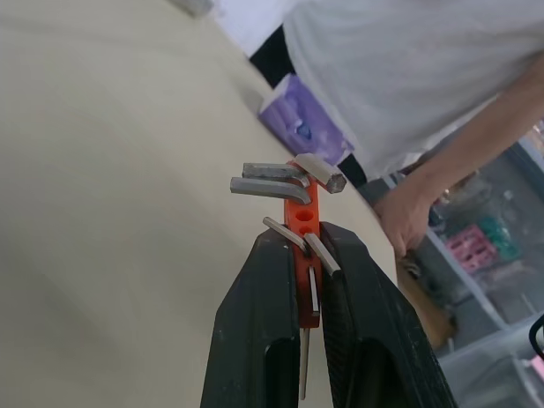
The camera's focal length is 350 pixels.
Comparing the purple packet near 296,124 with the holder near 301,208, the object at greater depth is the purple packet.
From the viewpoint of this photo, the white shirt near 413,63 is 64.3 centimeters away.
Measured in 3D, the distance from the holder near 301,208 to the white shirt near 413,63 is 65.8 centimeters.
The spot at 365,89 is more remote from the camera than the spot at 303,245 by 61.7 centimeters.
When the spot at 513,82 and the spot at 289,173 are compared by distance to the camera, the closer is the spot at 289,173.
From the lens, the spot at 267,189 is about 9.2 centimeters away.
